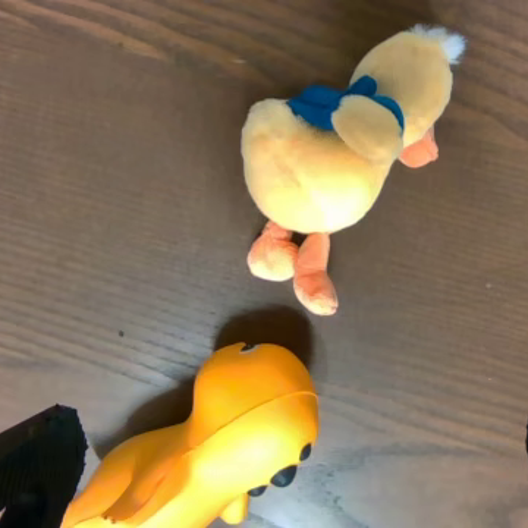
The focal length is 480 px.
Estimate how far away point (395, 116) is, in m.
0.199
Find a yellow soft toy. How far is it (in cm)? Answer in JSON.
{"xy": [324, 138], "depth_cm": 20.7}
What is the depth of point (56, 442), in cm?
8.8
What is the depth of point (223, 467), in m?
0.208
